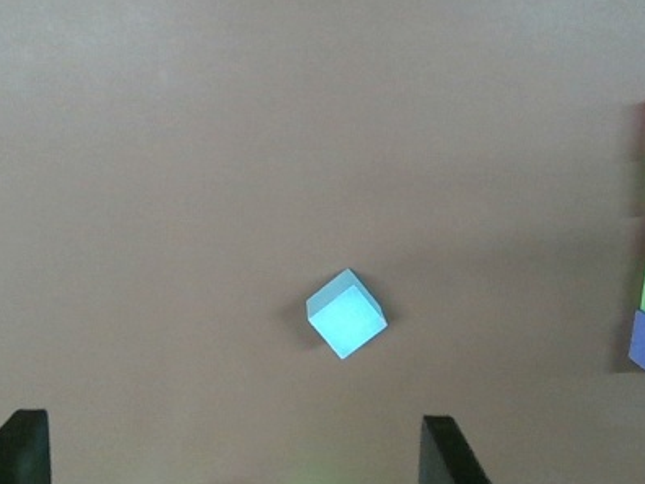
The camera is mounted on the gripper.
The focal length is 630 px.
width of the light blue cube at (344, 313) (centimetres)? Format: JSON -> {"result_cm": 6.6}
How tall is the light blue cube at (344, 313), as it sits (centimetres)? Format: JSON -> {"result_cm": 6.4}
